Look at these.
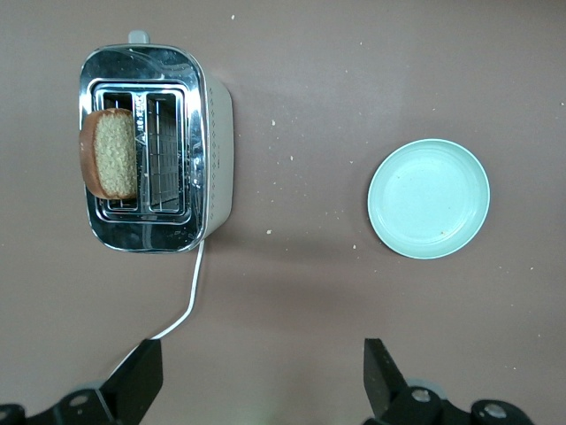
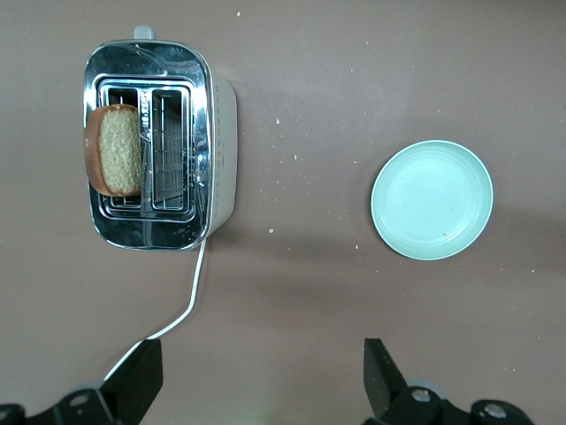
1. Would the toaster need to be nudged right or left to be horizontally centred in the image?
right
